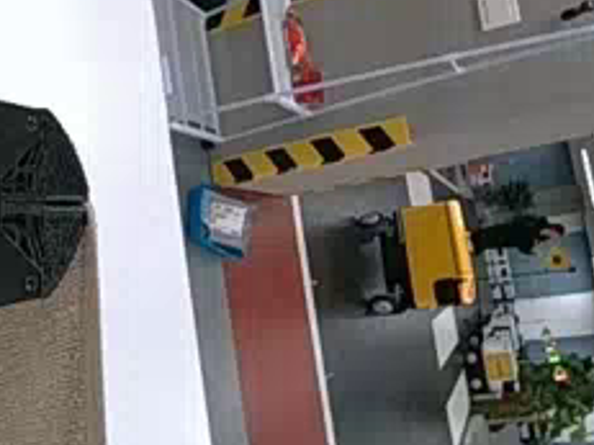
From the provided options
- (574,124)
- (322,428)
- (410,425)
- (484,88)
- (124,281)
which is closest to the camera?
(124,281)

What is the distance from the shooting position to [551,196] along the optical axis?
1305.4cm

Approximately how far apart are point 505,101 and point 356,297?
230.9 centimetres

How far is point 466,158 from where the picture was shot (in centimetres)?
252.1

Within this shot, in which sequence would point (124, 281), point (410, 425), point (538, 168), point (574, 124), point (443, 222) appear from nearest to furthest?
point (124, 281), point (574, 124), point (443, 222), point (410, 425), point (538, 168)

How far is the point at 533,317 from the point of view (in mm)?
13682

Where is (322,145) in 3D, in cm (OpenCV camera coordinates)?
(9.3, -28.8, 207.4)

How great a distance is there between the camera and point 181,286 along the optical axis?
509mm

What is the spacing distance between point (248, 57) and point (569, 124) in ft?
4.155

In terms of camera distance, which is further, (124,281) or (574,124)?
(574,124)

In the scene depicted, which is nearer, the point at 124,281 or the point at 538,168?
the point at 124,281

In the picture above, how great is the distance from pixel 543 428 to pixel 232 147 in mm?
7642

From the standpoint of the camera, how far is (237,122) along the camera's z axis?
2169mm

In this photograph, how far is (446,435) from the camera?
5958mm

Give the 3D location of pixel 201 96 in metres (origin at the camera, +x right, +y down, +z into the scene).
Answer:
(-0.367, -0.486, 2.115)

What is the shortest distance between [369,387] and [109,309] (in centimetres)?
364.8

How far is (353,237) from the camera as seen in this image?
4.153 m

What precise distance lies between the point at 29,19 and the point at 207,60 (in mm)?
1895

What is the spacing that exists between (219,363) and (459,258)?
2257mm

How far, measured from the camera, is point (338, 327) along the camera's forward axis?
3.476 m

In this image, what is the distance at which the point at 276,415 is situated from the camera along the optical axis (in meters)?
2.463

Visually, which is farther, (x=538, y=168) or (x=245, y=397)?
(x=538, y=168)

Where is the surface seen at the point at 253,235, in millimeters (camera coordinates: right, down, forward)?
(-205, 58, 2579)
